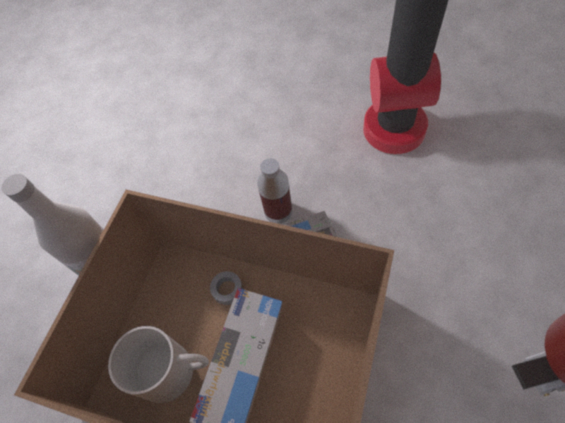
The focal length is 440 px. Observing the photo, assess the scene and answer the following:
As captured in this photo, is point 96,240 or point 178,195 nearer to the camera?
point 96,240

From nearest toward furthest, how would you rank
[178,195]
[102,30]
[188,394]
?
[188,394] → [178,195] → [102,30]

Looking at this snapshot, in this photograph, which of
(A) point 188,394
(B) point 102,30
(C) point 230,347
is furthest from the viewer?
(B) point 102,30

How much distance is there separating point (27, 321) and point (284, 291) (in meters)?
0.443

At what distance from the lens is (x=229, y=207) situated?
833mm

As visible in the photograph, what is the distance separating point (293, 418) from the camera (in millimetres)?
644

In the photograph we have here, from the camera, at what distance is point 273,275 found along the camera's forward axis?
755 mm

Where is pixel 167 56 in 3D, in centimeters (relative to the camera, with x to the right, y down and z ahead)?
(-27.3, -36.9, 105.6)

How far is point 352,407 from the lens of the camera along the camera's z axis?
0.644 metres

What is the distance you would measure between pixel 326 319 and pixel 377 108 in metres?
0.370

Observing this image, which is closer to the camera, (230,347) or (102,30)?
(230,347)

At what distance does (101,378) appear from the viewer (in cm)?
69.6

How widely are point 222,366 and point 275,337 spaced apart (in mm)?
114

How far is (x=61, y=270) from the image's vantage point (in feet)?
2.622

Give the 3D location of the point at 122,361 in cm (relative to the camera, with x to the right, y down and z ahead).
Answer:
(-23.1, 21.6, 64.0)

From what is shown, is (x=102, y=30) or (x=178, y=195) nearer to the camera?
(x=178, y=195)

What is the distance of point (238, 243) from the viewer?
2.316 ft

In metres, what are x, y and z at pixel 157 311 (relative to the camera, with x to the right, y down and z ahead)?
(-0.209, 0.168, 0.741)

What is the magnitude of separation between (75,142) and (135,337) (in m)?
0.504

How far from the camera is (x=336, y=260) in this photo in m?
0.650

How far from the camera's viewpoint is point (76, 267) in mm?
646

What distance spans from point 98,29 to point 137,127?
14.52 inches

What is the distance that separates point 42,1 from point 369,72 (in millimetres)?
920
